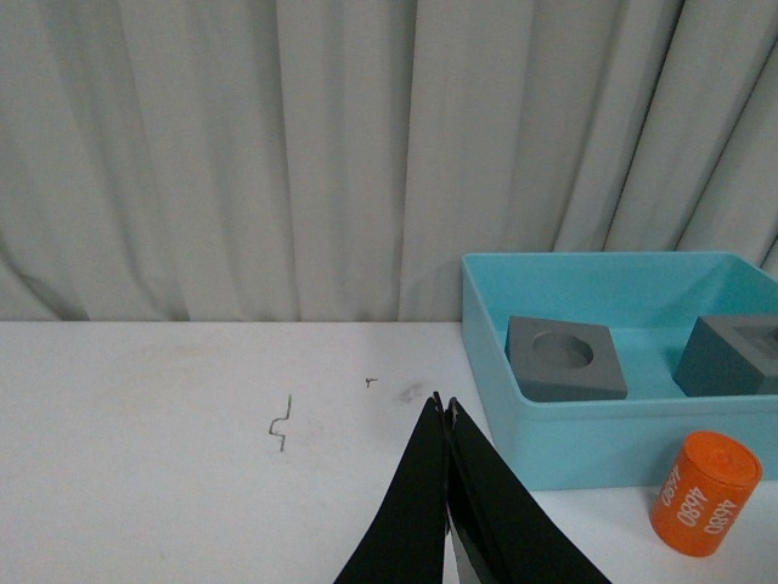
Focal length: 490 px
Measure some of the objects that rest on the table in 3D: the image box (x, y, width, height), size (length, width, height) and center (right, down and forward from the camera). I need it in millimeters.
1. orange cylinder: [650, 431, 112, 126]; [43, 41, 82]; [219, 147, 337] mm

